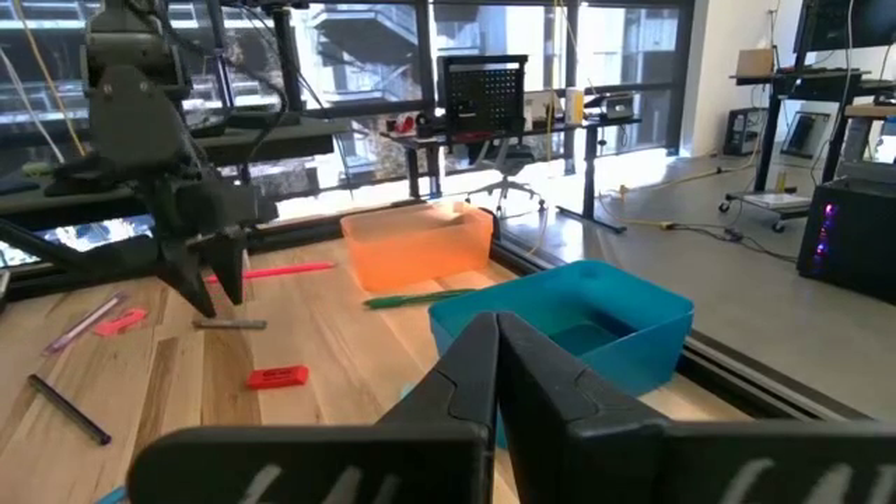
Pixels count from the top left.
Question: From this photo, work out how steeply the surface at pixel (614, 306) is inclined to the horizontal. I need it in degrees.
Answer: about 84°

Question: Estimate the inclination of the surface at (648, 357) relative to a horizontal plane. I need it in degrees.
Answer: about 86°

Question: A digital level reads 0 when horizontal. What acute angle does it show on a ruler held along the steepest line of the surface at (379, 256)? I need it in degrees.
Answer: about 86°

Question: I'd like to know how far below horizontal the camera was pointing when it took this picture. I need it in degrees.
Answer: about 22°

